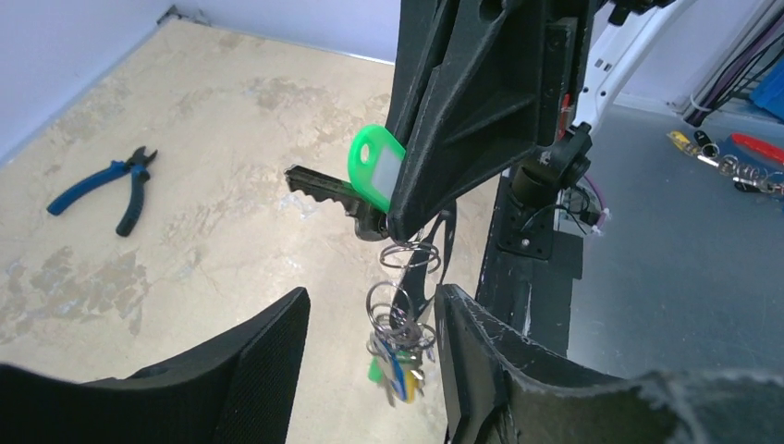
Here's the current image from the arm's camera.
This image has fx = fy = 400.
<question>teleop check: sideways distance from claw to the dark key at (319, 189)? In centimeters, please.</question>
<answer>left 1.5 centimeters</answer>
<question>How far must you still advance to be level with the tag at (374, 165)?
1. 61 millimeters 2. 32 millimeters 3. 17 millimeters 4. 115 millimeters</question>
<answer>3.</answer>
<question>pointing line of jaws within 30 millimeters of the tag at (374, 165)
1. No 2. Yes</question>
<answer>1.</answer>
